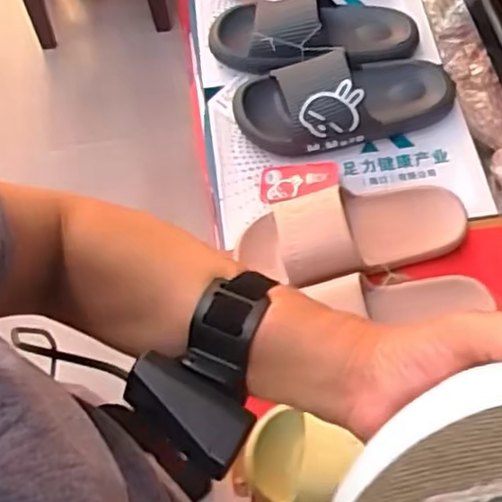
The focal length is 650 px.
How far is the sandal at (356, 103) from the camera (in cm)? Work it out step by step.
Edge pixels: (235, 122), (449, 75)
True size ≈ 25.9 cm
Size in the image = sqrt((449 - 235)^2 + (122 - 75)^2) = 219 px
Distance = focal length * true size / size in the image = 650 * 25.9 / 219 = 76.9 cm
